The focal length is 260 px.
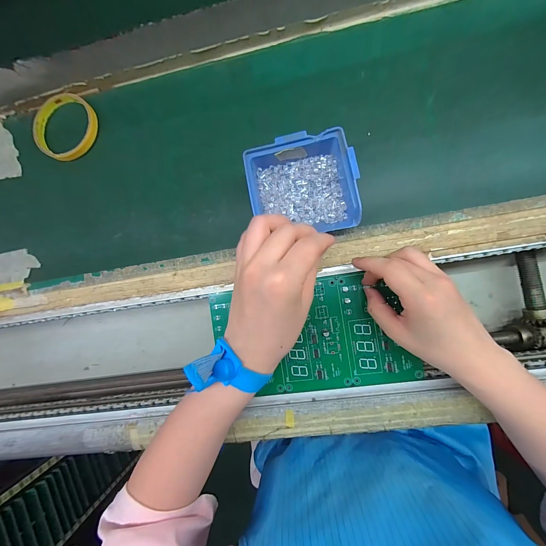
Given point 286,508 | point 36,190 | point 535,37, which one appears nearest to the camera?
point 286,508

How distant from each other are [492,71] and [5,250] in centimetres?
62.2

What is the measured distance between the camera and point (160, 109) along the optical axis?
1.062ft

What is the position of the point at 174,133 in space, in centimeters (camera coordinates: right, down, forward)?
(-12.2, -17.2, 32.0)

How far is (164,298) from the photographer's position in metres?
0.319

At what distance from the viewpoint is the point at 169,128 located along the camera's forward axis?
32.1 centimetres

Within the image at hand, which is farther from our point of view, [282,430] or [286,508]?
[282,430]

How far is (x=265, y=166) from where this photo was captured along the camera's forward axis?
285 millimetres

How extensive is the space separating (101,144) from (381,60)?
13.85 inches

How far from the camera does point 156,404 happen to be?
1.070 ft

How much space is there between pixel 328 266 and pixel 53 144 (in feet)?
1.287

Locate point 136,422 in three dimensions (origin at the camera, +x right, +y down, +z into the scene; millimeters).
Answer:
(-166, 183, 314)

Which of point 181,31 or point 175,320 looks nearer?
point 181,31

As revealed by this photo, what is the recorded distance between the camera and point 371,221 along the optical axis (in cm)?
28.4

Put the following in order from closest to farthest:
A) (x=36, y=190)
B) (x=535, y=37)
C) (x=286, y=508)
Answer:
(x=286, y=508) → (x=535, y=37) → (x=36, y=190)

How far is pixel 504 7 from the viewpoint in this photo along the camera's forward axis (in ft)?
0.892

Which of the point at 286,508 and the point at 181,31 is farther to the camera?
the point at 181,31

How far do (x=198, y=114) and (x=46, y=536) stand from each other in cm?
87.7

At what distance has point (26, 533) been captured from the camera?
52.1 cm

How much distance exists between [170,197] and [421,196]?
0.944ft

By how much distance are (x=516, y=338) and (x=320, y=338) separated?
0.262 metres

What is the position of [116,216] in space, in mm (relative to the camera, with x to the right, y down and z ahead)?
(-198, -71, 326)

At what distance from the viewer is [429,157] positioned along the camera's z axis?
0.278m
